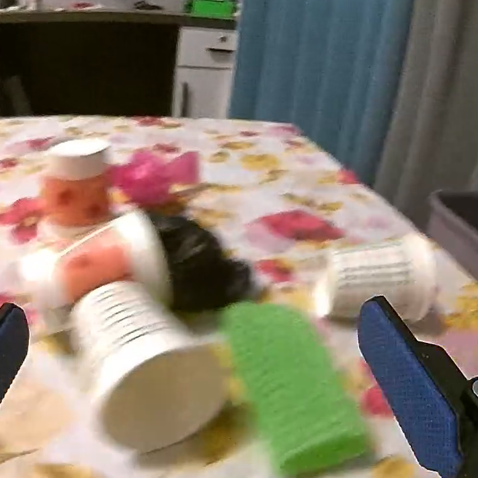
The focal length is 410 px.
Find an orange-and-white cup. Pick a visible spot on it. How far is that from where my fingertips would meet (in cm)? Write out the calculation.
Where the fingertips would meet: pixel (192, 300), depth ≈ 13.1 cm
Orange-and-white cup: pixel (125, 248), depth ≈ 23.7 cm
Ahead = object depth - fingertip depth = 23.7 - 13.1 = 10.6 cm
Right of the fingertips ≈ -4.0 cm
Down from the fingertips ≈ -0.3 cm
Distance = sqrt(ahead^2 + right^2 + down^2) = sqrt(10.6^2 + (-4.0)^2 + (-0.3)^2) = 11.3 cm
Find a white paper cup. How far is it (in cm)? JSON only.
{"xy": [155, 385], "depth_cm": 16.9}
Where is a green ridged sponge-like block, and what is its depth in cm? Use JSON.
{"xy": [308, 424], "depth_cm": 16.8}
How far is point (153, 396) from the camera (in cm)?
17.0
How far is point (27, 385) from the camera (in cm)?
20.4
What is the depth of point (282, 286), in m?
0.313
